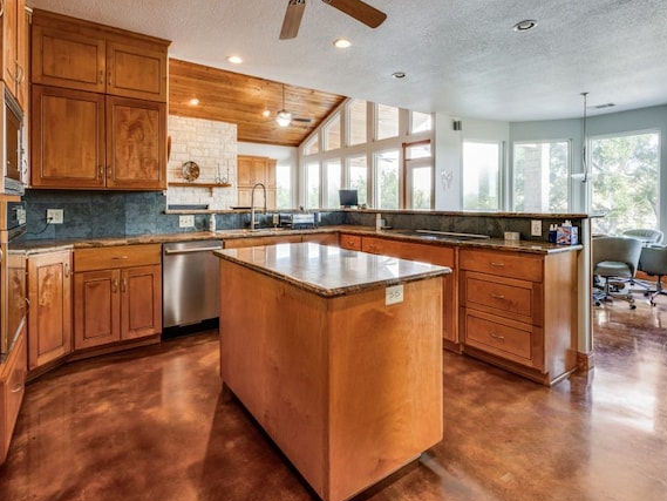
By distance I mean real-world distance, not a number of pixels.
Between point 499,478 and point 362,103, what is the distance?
26.0ft

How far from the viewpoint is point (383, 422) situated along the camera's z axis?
1576mm

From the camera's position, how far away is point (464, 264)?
2955mm

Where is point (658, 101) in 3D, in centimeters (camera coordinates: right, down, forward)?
(470, -217, 566)

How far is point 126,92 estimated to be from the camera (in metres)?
3.03

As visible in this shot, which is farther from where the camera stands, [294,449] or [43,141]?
[43,141]

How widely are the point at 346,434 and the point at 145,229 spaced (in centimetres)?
280

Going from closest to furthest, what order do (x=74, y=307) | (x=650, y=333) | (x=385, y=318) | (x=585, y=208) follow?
(x=385, y=318) → (x=74, y=307) → (x=650, y=333) → (x=585, y=208)

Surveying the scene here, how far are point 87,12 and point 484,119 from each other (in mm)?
6126

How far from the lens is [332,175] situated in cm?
927

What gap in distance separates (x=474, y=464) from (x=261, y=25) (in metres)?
3.20

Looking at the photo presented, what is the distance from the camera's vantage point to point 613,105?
5.81 metres

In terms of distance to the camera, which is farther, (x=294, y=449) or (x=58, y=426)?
(x=58, y=426)

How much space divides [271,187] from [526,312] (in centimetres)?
771

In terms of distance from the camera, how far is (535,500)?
1.57m

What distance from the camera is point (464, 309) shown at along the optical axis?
3.00 metres

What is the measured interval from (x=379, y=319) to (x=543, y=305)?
152cm

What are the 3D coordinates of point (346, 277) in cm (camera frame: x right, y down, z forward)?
(5, 11, 155)

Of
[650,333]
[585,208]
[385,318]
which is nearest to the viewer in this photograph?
[385,318]

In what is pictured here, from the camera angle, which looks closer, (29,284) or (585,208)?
(29,284)

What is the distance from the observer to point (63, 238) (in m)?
2.99

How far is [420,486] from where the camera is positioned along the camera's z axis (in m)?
1.63

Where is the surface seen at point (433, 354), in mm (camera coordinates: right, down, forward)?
(448, 470, 1745)
